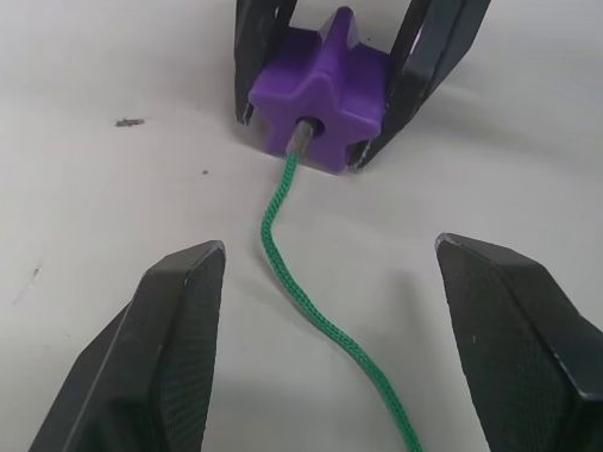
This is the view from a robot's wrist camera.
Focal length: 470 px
Taking pixel (176, 363) as the reference, pixel (61, 294) is farther away by 0.045 metres.
Taking pixel (181, 314) as the reference, pixel (343, 45) is farther away by 0.054 metres.
The distance between the lens and pixel (322, 238) is 0.121 metres.
